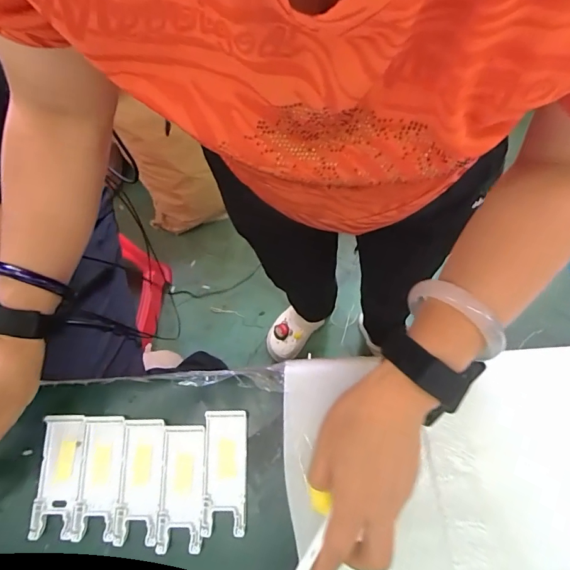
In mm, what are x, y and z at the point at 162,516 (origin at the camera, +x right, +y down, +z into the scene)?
(-111, 209, 380)

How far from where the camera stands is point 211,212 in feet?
3.960

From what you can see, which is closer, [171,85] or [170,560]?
[171,85]

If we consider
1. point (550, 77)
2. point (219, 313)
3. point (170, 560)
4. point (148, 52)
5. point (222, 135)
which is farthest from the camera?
point (219, 313)

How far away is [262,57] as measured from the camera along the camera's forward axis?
0.214m

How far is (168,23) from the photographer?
0.699ft

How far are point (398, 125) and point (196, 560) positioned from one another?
0.384 m

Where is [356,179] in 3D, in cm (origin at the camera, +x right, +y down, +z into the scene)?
(4.6, -6.8, 27.0)

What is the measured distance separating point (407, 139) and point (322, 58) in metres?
0.068

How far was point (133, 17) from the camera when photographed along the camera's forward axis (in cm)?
20.8

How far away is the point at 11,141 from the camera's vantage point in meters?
0.326

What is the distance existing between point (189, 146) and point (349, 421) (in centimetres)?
88.3

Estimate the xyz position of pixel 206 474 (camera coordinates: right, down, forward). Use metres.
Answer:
(-0.073, 0.176, 0.390)

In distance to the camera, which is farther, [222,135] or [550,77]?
[222,135]

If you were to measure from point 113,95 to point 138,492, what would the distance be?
1.152 ft

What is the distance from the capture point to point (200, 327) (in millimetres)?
1180

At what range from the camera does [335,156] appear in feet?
0.877

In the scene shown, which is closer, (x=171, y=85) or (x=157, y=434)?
(x=171, y=85)

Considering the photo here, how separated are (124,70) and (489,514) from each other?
17.03 inches

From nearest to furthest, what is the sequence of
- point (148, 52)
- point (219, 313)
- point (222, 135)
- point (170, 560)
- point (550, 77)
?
point (550, 77)
point (148, 52)
point (222, 135)
point (170, 560)
point (219, 313)

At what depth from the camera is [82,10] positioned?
19.8 cm

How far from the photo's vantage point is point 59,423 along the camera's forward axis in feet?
1.328

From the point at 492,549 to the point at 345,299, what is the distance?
85.5 centimetres
